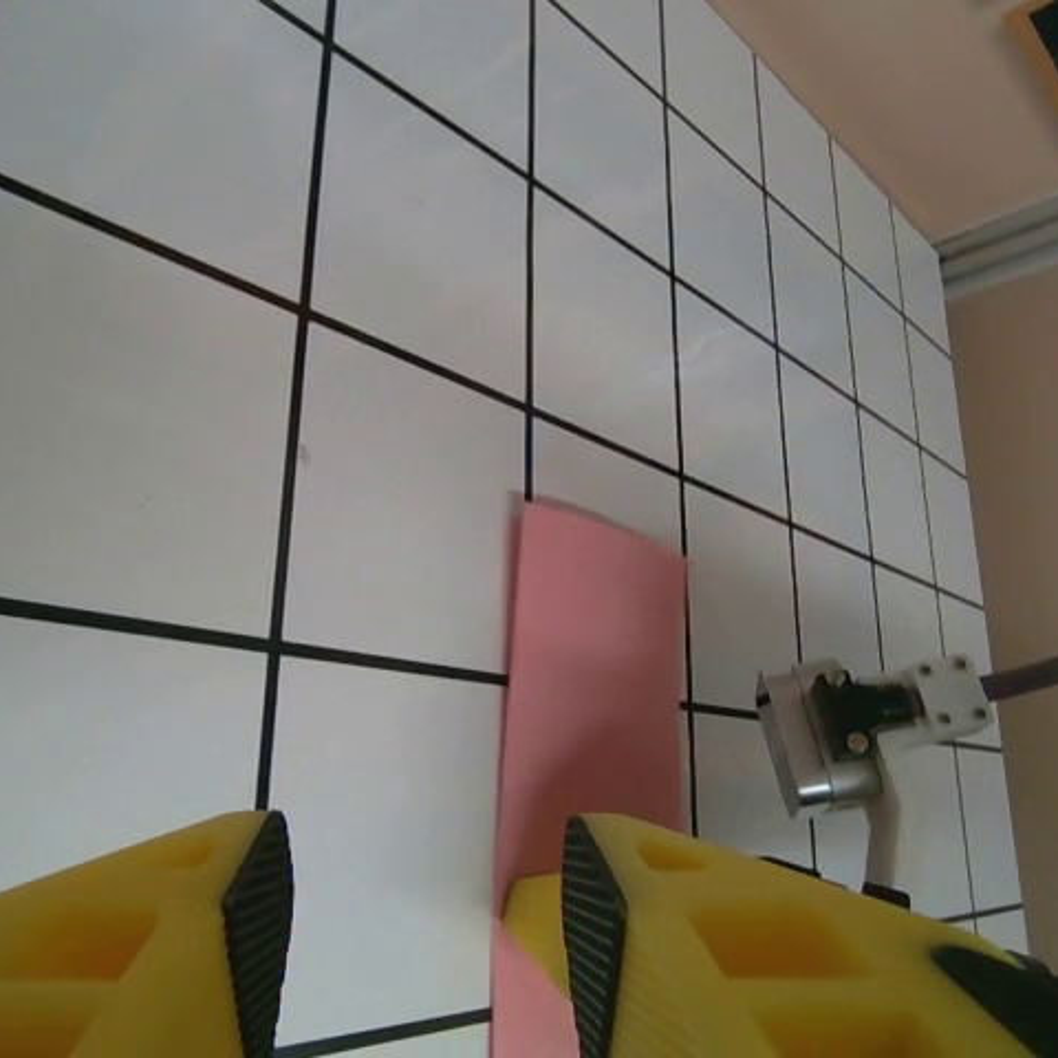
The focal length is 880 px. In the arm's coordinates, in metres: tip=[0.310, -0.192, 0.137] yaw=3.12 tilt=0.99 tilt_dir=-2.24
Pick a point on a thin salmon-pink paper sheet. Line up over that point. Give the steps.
Thin salmon-pink paper sheet: at (591, 743)
Going straight down, the gripper lands at: (19, 811)
Gap right in the picture ≈ 0.196 m
Gap up in the picture ≈ 0.017 m
Picture right, in the arm's axes = (cos(yaw), sin(yaw)) = (cos(3.12), sin(3.12)) = (-1.000, 0.022)
Picture up, in the arm's axes = (-sin(yaw), cos(yaw)) = (-0.022, -1.000)
Move = gap right × picture right + gap up × picture up = 0.196 × (-1.000, 0.022) + 0.017 × (-0.022, -1.000) = (-0.196, -0.013) m
Target = tip + move = (0.310, -0.192) + (-0.196, -0.013) = (0.114, -0.205) m
Length of the move = √((-0.196)² + (-0.013)²) = 0.196 m
Lined up already (within 0.02 m)? 0.196 ≥ 0.02, so no
